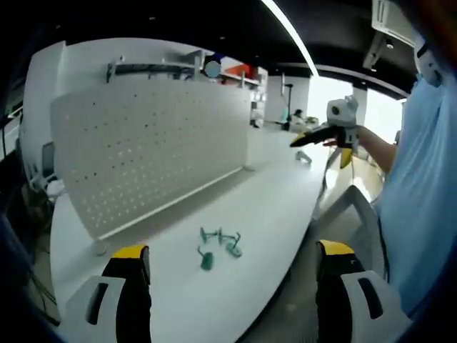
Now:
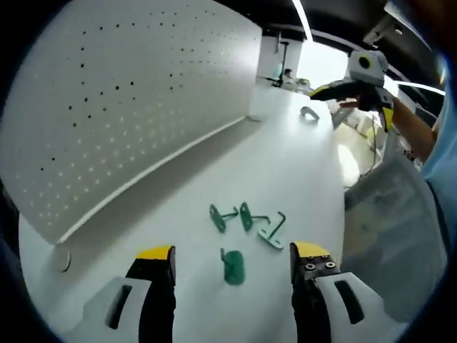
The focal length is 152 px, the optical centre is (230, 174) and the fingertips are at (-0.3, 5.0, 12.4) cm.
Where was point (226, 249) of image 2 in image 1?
[204, 250]
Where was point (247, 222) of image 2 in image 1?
[220, 239]
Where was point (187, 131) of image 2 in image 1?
[193, 181]
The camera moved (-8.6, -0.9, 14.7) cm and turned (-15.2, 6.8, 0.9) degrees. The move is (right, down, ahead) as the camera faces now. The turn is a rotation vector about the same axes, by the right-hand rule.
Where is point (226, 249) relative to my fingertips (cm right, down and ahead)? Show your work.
In image 1: (204, 250)
Lens distortion: too large to triangulate
Estimated depth ≈ 18.1 cm
Right of the camera ≈ -0.5 cm
Down from the camera ≈ 9.8 cm
Offset = (right, down, depth) − fingertips = (-0.5, 9.8, 18.1) − (-0.3, 5.0, 12.4) = (-0.2, 4.8, 5.7) cm
Would closing now pinch that exact spot? no
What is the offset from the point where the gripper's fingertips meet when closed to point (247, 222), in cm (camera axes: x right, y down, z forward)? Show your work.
In image 1: (220, 239)
Lens distortion: too large to triangulate
Estimated depth ≈ 20.0 cm
Right of the camera ≈ 2.3 cm
Down from the camera ≈ 6.6 cm
Offset = (right, down, depth) − fingertips = (2.3, 6.6, 20.0) − (-0.3, 5.0, 12.4) = (2.6, 1.6, 7.6) cm
Would closing now pinch that exact spot? no
